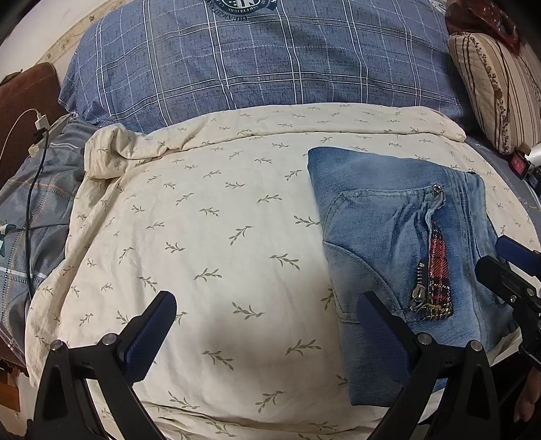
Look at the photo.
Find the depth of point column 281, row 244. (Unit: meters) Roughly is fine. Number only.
0.20

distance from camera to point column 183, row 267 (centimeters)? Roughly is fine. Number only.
20

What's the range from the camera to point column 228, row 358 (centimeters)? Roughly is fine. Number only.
14

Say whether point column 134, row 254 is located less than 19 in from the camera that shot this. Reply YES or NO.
YES

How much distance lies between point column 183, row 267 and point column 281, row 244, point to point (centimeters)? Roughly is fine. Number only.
10

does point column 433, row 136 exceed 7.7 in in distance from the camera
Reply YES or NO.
YES

